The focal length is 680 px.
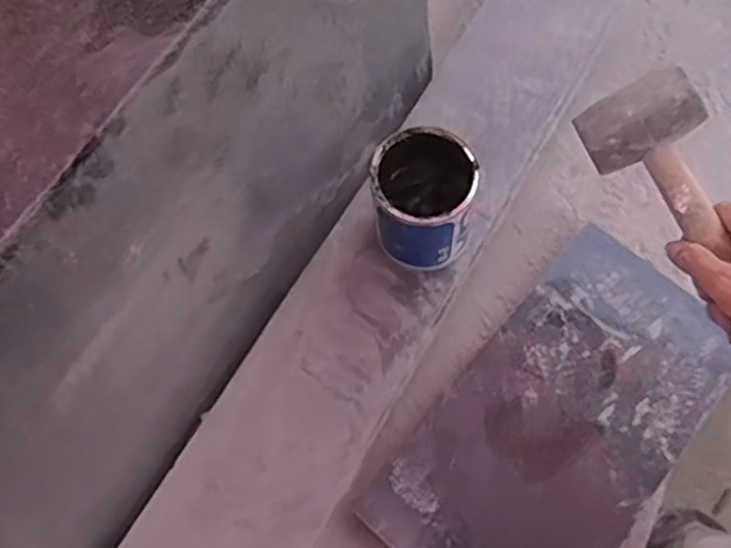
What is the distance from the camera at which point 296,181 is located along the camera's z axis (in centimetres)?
68.1

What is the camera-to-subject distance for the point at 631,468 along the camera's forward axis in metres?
0.682

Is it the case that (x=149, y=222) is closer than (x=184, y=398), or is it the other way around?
(x=149, y=222)

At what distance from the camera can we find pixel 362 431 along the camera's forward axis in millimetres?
668

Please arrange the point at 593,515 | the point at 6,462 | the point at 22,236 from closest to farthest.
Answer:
the point at 22,236 < the point at 6,462 < the point at 593,515

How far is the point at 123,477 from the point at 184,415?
8.1 centimetres

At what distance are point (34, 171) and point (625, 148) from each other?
42.3 cm

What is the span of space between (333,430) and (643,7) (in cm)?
71.8

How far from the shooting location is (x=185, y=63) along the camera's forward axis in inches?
17.78

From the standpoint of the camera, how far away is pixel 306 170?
68.7cm

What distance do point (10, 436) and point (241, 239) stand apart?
0.244 meters

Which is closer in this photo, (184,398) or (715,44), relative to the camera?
(184,398)

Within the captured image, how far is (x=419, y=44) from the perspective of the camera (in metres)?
0.802

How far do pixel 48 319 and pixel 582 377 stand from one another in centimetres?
51.3

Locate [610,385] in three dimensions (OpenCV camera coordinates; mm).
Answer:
(261, 117, 715)

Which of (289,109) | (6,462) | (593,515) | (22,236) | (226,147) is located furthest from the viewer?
(593,515)

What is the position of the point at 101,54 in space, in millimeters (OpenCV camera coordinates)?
(-166, -140, 438)

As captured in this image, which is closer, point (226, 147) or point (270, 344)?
point (226, 147)

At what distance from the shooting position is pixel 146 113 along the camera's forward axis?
1.460ft

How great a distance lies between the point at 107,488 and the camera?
24.42 inches

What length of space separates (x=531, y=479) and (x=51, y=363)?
45.4 centimetres

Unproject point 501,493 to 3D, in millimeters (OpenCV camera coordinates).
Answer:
(138, 218, 689)

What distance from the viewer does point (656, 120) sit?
51.7 cm
